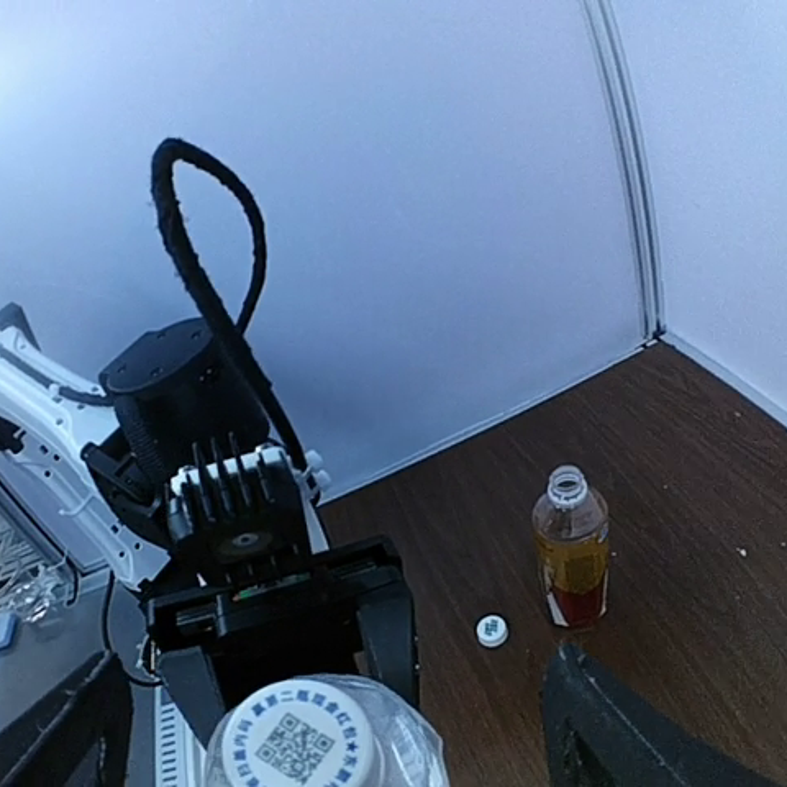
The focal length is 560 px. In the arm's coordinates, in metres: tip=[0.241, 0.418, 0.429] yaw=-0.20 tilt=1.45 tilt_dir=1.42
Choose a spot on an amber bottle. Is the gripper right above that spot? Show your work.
Amber bottle: at (569, 553)
Spot straight below the gripper: (342, 695)
Error right in the image ≈ 0.100 m
Error up in the image ≈ 0.230 m
Image right, in the arm's axes = (cos(yaw), sin(yaw)) = (cos(-0.20), sin(-0.20)) = (0.980, -0.199)
Image up, in the arm's axes = (-sin(yaw), cos(yaw)) = (0.199, 0.980)
Move = error right × image right + error up × image up = 0.100 × (0.980, -0.199) + 0.230 × (0.199, 0.980) = (0.144, 0.206) m
Goal = tip + move = (0.241, 0.418) + (0.144, 0.206) = (0.385, 0.624) m
Distance to move = √(0.144² + 0.206²) = 0.251 m
Lined up (within 0.02 m)? 0.251 ≥ 0.02, so no
